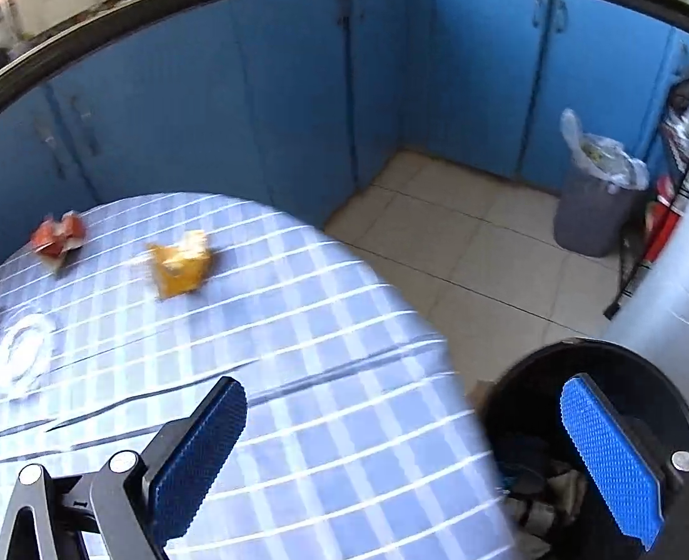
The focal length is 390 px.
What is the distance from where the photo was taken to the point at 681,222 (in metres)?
0.517

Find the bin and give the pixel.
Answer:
[530, 400]

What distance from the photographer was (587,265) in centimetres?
101.1

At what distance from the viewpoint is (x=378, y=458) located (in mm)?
184

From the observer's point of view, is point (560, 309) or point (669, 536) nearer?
point (669, 536)

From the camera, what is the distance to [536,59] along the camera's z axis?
0.911m

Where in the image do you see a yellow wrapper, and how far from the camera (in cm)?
(180,263), 26.3 cm

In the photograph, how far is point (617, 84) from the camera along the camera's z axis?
0.813m

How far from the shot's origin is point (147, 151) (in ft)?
1.835

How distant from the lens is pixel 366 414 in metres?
0.200

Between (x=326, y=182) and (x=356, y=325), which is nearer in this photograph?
(x=356, y=325)

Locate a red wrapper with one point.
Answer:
[58, 241]

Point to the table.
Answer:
(342, 500)

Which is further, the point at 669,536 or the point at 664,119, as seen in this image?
the point at 664,119

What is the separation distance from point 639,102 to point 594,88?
0.493 ft

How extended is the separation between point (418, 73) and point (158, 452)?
1365 millimetres

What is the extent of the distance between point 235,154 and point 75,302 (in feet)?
1.785

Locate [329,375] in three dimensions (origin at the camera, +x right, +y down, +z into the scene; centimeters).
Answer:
(-0.9, 5.4, 21.8)

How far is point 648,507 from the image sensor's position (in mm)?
49

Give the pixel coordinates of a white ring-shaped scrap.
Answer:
[20,354]

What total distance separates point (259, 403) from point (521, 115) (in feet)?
3.992

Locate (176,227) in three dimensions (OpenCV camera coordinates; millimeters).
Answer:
(-150, -46, 318)
